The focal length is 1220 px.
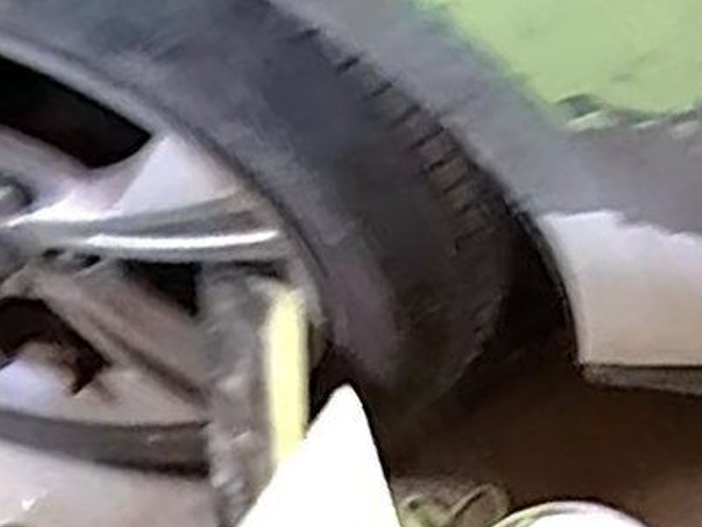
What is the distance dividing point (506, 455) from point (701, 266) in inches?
15.81

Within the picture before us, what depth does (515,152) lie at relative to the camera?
1.735 feet

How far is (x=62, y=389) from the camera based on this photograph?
936 millimetres

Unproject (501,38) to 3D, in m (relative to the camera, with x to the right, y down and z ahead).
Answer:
(0.058, -0.087, 0.466)

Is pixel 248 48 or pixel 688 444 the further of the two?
pixel 688 444

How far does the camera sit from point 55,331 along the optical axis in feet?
3.168

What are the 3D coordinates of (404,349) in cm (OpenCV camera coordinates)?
(3.3, 5.3, 75.2)

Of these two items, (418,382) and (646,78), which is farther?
(418,382)

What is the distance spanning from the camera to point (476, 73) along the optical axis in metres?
0.486

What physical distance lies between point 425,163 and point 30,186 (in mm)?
248

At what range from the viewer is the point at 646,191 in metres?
0.551

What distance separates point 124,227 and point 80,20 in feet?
0.590

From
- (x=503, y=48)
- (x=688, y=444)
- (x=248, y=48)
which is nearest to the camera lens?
(x=503, y=48)

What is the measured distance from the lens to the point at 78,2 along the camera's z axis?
54.8cm

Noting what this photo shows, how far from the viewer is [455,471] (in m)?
0.976

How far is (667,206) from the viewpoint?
56.0 centimetres

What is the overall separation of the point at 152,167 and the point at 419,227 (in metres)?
0.149

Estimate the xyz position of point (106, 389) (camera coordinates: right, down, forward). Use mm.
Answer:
(-183, 95, 932)

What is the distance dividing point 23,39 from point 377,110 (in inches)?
6.66

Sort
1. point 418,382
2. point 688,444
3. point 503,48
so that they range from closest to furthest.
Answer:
point 503,48
point 418,382
point 688,444

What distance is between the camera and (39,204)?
28.93 inches

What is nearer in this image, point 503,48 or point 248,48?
point 503,48

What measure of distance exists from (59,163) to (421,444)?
1.314 ft
